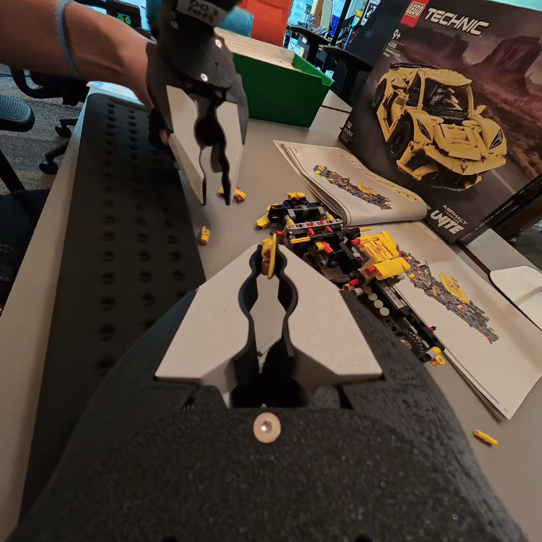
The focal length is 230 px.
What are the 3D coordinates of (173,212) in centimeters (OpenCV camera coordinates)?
(-10.0, -5.9, 23.3)

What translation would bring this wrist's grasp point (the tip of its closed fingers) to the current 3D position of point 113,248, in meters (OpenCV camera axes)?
(-0.125, -0.003, 0.029)

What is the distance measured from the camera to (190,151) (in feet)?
0.691

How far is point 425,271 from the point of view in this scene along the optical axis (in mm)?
323

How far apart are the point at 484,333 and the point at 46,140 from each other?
2037 mm

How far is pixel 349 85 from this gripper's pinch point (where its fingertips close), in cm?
128.4

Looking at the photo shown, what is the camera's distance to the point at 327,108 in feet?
2.453

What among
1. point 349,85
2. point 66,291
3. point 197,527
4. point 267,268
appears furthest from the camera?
point 349,85

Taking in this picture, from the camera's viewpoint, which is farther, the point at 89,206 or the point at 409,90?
the point at 409,90

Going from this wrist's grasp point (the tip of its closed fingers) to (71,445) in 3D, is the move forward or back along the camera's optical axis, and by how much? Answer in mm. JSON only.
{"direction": "back", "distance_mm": 102}

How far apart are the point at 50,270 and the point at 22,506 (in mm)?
151

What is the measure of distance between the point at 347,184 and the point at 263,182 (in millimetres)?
165

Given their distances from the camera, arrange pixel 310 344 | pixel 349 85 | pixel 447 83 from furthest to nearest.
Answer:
pixel 349 85
pixel 447 83
pixel 310 344

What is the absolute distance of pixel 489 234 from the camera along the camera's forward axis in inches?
18.77

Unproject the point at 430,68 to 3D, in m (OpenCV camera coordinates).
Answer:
(0.275, -0.349, 0.392)

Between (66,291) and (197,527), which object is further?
(66,291)

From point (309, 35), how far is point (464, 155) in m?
1.440

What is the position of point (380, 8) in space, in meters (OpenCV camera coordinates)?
(0.577, -1.385, 1.202)

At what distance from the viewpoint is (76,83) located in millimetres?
902

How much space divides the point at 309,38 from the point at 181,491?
6.040 ft

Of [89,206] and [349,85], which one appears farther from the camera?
[349,85]

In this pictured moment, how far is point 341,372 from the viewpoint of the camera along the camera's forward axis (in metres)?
0.064

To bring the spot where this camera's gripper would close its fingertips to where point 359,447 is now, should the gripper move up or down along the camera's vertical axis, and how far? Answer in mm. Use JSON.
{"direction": "down", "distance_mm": 51}

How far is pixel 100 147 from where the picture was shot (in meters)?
0.254

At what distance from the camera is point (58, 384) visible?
0.395ft

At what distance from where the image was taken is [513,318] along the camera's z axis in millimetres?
311

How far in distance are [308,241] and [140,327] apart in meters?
0.170
